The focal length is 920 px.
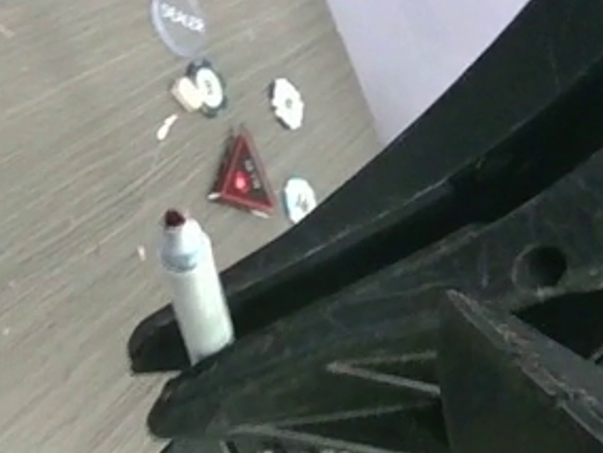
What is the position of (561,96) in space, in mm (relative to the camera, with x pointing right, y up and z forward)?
(49, 25, 178)

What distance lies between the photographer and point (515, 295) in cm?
16.8

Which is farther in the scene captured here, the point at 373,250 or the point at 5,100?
the point at 5,100

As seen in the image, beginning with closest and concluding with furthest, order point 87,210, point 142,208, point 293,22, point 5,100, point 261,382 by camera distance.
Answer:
point 261,382
point 5,100
point 87,210
point 142,208
point 293,22

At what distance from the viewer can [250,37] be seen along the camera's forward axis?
67.2cm

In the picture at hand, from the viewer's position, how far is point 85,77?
51.0 centimetres

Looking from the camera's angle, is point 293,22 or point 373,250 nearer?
point 373,250

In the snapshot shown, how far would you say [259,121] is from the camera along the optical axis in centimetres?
65.6

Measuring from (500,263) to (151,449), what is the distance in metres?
0.361

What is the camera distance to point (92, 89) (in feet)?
1.681

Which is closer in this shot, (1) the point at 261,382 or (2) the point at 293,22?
(1) the point at 261,382

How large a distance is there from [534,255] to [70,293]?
34.0cm

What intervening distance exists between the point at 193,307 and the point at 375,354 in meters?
0.036

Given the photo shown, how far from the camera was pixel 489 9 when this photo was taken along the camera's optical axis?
0.769 m

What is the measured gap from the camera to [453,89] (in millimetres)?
191

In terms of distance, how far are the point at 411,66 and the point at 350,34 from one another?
62 mm

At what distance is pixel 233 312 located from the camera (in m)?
0.185

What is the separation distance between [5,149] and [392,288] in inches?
12.75

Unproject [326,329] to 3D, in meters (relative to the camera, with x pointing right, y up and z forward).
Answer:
(0.004, -0.019, 0.174)

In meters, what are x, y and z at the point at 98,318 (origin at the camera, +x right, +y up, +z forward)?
(-0.109, -0.049, 0.480)

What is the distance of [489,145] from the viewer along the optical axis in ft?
0.597

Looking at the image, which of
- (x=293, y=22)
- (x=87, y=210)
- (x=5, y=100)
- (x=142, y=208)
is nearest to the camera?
(x=5, y=100)

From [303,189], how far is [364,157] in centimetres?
11.9
